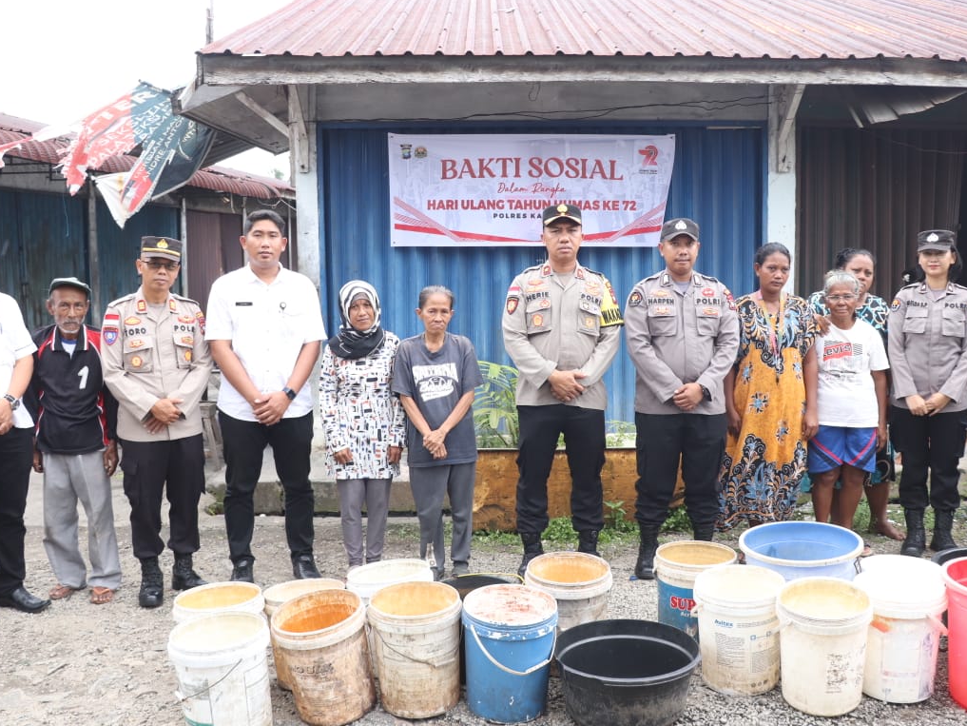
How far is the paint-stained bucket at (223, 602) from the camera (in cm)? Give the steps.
Edge pixels: (172, 606), (263, 597)
Physical span ≈ 38.7 cm
Span in pixels = √((263 − 172)² + (606 − 597)²) = 91 px
Focal length ≈ 790 px
Depth = focal length × physical span ÷ span in pixels = 790 × 38.7 ÷ 91 = 336.0 cm
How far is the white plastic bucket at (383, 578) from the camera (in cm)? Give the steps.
Edge pixels: (348, 590), (427, 562)
Physical span ≈ 37.1 cm
Span in pixels = √((427 − 348)² + (590 − 562)²) = 84 px
Depth = focal length × physical span ÷ span in pixels = 790 × 37.1 ÷ 84 = 348.9 cm
